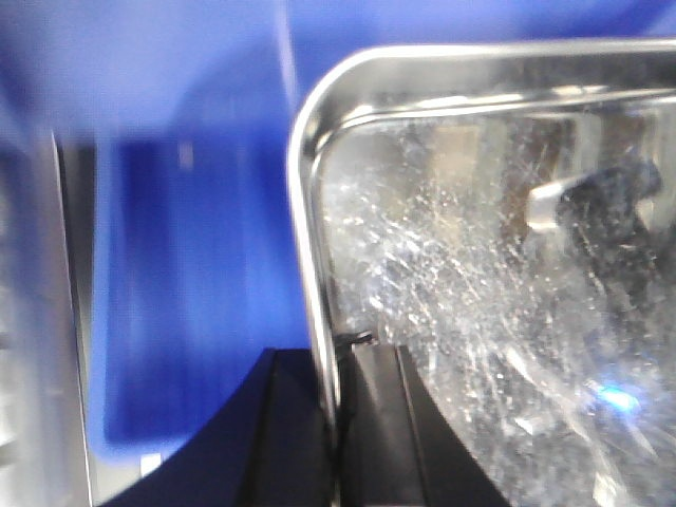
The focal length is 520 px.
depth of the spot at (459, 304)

About 14.1 centimeters

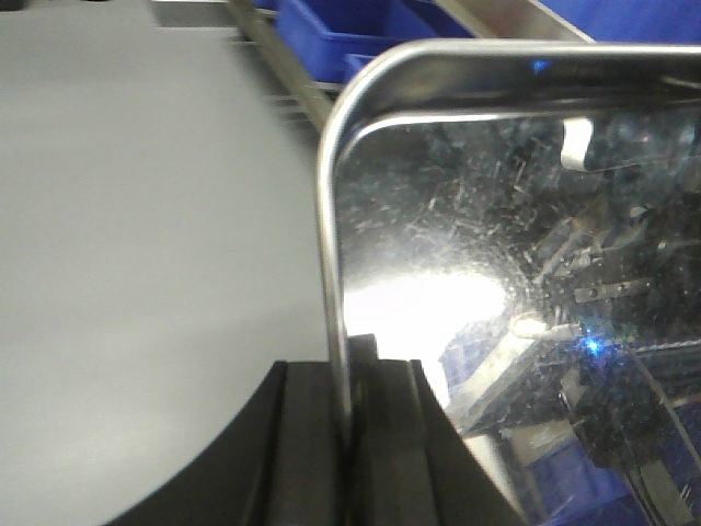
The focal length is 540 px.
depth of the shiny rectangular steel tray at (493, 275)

About 18.5 centimeters

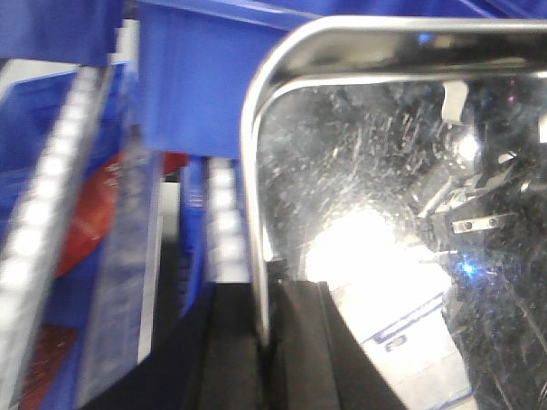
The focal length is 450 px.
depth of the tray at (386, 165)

About 18.4 centimeters

